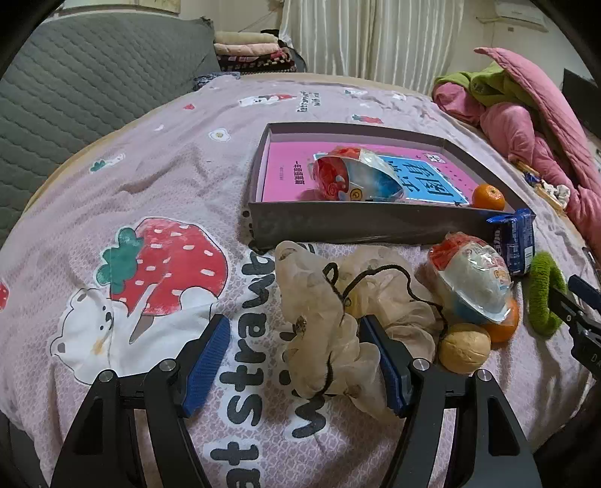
Judge whether the surface at column 242, row 211 lies more than 50 centimetres away from the camera.
=> nope
I'd like to know which is nearer the camera: the walnut-like ball @ column 464, row 347 or the box @ column 351, row 223.
=> walnut-like ball
How far is the bedspread @ column 158, row 180 from me, looking through this camera in cm? Leave out the unit.
=> 24.0
Quick one: depth of the pink book @ column 286, row 169 in cm? Leave out the unit.
=> 24.3
how far is it the box @ column 351, row 223 to the pink book @ column 286, row 169
(Unit: cm) Leave out the unit.
=> 12.7
the depth at the beige scrunchie @ column 338, row 323 in cm? Leave out the unit.
=> 8.7
How far is the surface at column 219, row 184 from where the picture was taken in cm? Leave out the unit.
=> 23.3
Checking: how far is the surface at column 222, row 300 from my camera right now in cm? Leave out the unit.
=> 13.0
